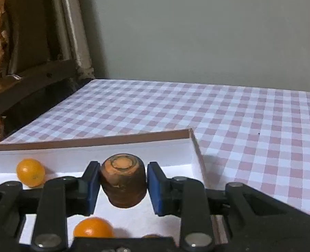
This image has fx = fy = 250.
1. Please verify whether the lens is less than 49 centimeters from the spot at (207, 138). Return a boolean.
True
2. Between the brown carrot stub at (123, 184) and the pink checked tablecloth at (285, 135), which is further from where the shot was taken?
pink checked tablecloth
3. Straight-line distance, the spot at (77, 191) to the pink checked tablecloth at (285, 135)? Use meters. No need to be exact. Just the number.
0.29
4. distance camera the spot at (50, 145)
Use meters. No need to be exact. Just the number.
0.27
